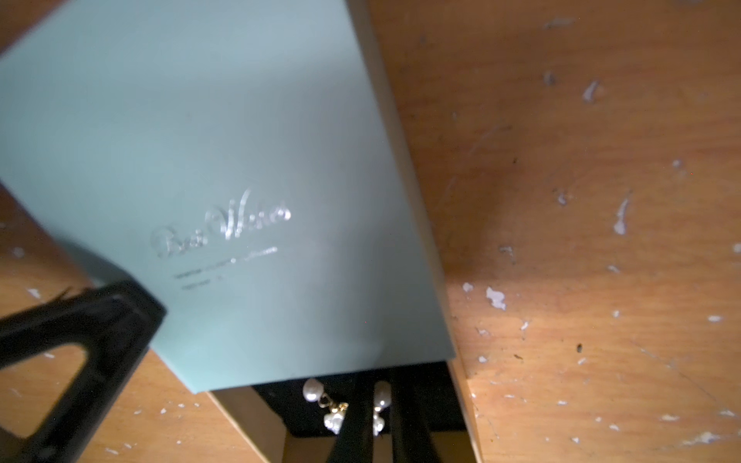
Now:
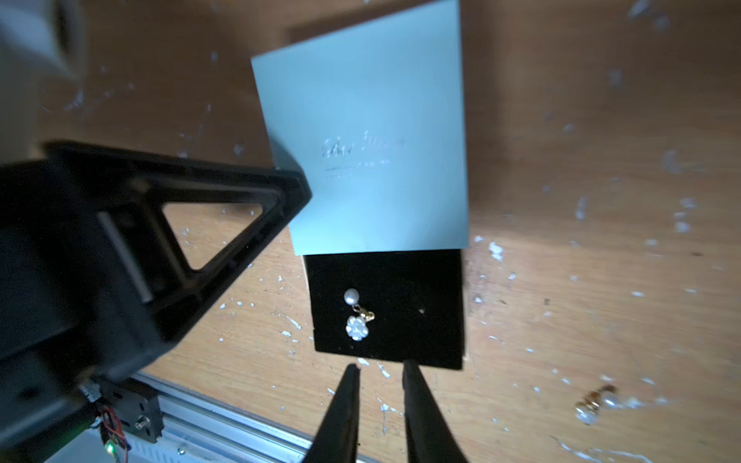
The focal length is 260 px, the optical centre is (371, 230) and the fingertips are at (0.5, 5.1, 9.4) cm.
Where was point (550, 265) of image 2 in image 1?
[579, 303]
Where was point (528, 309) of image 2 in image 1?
[553, 359]
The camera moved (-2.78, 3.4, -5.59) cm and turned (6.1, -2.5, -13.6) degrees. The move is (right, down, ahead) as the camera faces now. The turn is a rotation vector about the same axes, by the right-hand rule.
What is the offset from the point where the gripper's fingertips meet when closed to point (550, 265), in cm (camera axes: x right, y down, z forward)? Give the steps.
Match in image 1: (579, 303)
Lens distortion: small
With the camera's turn undone = (579, 303) rotated by (-6.1, 2.5, 13.6) degrees = (580, 390)
Disparity in y = 390 − 265 = 125 px
Pixels from centre = 390 − 230 = 160 px
Depth = (focal length × move down − pixels from centre × move ahead) / disparity = (260 × 3.4 − 160 × (-5.59)) / 125 = (884 − (-894.4)) / 125 = 1778.4 / 125 = 14.2 cm
Right of the camera = (x − centre x) × depth / focal length = (550 − 371) × 14.2 / 260 = 9.8 cm
Down from the camera = (y − centre y) × depth / focal length = (265 − 230) × 14.2 / 260 = 1.9 cm
From the fingertips = (right, down, depth) − fingertips = (9.8, 1.9, 14.2) − (0.5, 5.1, 9.4) = (9.3, -3.2, 4.8) cm
Would the fingertips close on that exact spot? no
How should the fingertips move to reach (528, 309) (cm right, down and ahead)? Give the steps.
Match in image 1: (553, 359)
Lens distortion: small
With the camera's turn undone = (553, 359) rotated by (-6.1, 2.5, 13.6) degrees = (541, 446)
Disparity in y = 446 − 309 = 137 px
Pixels from centre = 446 − 230 = 216 px
Depth = (focal length × move down − pixels from centre × move ahead) / disparity = (260 × 3.4 − 216 × (-5.59)) / 137 = (884 − (-1207.44)) / 137 = 2091.44 / 137 = 15.3 cm
Right of the camera ≈ 9.2 cm
Down from the camera ≈ 4.3 cm
From the fingertips = (right, down, depth) − fingertips = (9.2, 4.3, 15.3) − (0.5, 5.1, 9.4) = (8.7, -0.8, 5.9) cm
Would the fingertips close on that exact spot? no
